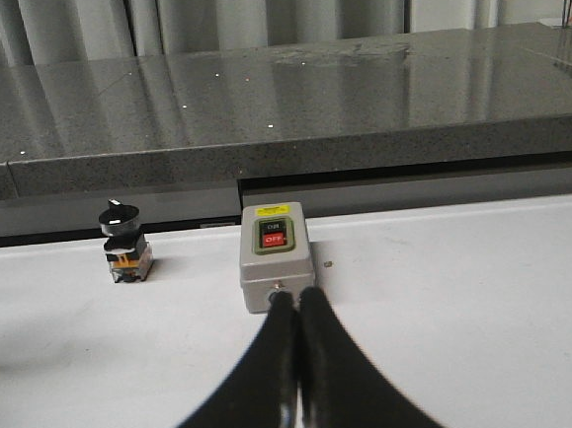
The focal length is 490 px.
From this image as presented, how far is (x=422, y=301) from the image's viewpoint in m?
0.403

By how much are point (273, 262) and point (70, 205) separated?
0.260 metres

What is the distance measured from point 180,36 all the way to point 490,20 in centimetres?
66.1

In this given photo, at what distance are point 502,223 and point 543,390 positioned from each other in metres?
0.218

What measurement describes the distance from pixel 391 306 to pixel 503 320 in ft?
0.276

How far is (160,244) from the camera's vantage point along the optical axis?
1.699 ft

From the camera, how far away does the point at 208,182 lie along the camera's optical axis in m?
0.517

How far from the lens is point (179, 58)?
0.978 m

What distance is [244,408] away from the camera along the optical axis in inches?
2.72

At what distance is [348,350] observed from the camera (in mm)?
85

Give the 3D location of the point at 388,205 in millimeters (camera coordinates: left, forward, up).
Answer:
(-116, 545, 9)

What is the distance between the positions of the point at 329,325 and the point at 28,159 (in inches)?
19.44

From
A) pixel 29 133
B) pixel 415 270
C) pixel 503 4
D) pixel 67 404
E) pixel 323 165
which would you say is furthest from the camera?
pixel 503 4

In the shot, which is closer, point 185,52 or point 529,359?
point 529,359

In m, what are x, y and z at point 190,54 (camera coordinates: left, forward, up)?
(0.199, 1.004, 0.331)

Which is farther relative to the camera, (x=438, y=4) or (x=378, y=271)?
(x=438, y=4)

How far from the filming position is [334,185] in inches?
20.96

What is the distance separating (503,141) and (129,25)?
2.807 ft

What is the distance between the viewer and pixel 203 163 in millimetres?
501

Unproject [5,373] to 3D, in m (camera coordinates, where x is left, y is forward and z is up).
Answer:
(0.207, 0.370, -0.117)

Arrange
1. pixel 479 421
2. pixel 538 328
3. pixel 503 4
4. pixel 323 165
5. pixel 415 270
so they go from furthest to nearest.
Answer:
pixel 503 4, pixel 323 165, pixel 415 270, pixel 538 328, pixel 479 421

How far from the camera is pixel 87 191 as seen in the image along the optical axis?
508mm
